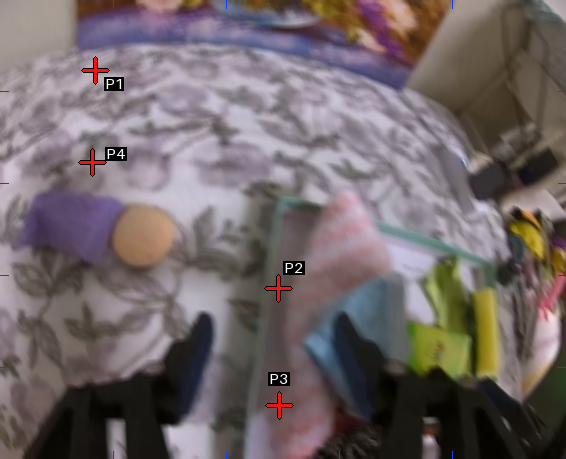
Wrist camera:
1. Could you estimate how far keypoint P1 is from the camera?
About 0.252 m
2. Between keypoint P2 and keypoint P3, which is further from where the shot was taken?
Keypoint P2
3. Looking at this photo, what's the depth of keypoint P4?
About 0.199 m
